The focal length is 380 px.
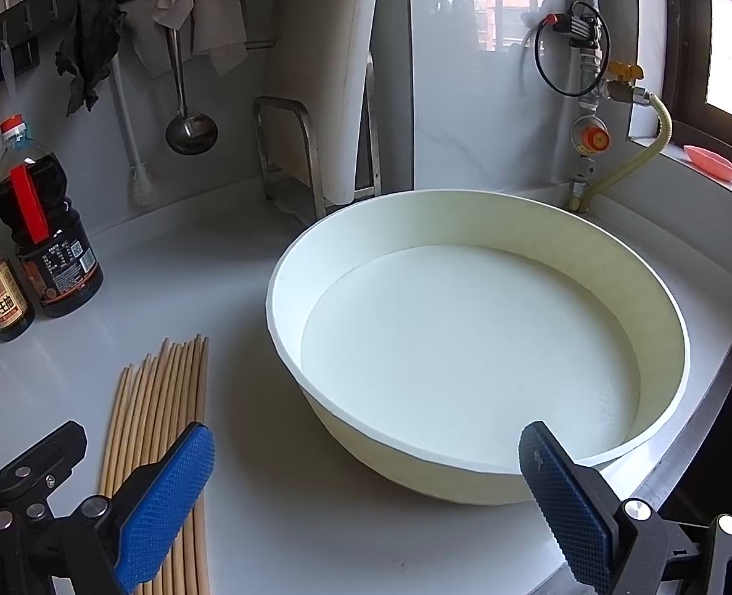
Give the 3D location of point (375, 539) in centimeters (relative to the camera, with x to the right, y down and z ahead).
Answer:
(0.5, 13.5, 18.1)

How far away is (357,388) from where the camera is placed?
240 mm

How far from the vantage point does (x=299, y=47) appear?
0.36m

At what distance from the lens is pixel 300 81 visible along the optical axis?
36.4cm

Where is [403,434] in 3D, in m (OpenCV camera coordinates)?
(0.022, 0.080, 0.210)

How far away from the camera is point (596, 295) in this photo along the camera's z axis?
0.30 m

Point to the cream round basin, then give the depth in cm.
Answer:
(666, 311), 21.1 cm

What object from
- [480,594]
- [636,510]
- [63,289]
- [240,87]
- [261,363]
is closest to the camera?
[636,510]

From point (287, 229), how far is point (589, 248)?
1.176 ft

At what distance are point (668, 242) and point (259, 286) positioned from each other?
52.9cm

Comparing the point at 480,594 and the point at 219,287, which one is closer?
the point at 480,594

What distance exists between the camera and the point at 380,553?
0.17 metres

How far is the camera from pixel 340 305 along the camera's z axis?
0.31m

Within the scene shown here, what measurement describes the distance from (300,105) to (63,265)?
0.33 meters

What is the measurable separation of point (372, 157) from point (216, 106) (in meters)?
0.27

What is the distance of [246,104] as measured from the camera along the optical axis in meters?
0.49

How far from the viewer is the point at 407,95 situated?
1.115ft

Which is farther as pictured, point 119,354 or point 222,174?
point 222,174
